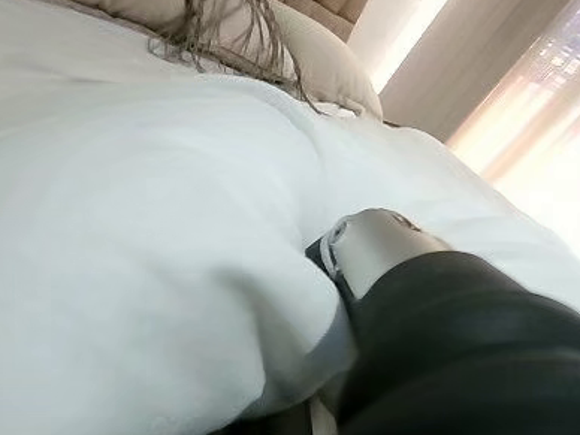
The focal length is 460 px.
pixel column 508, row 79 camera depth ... 9.5 ft
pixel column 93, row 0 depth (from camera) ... 2.8 ft
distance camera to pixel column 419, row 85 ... 9.6 ft
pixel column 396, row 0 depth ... 7.5 ft
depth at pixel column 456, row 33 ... 8.9 ft
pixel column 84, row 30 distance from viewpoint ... 2.5 ft
